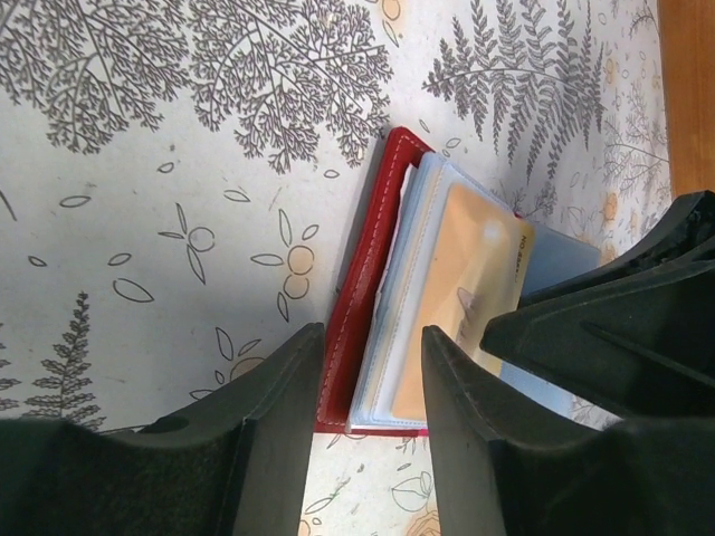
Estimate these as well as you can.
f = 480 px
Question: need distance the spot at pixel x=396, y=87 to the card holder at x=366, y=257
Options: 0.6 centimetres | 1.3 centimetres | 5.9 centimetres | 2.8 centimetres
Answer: 5.9 centimetres

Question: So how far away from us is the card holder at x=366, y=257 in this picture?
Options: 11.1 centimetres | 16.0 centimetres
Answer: 16.0 centimetres

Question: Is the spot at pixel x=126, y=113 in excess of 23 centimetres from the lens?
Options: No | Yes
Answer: No

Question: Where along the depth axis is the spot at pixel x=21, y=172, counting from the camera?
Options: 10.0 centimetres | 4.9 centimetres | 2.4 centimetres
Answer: 10.0 centimetres

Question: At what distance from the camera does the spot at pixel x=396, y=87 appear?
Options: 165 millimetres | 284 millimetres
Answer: 165 millimetres

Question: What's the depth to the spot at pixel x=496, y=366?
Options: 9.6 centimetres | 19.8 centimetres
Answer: 19.8 centimetres

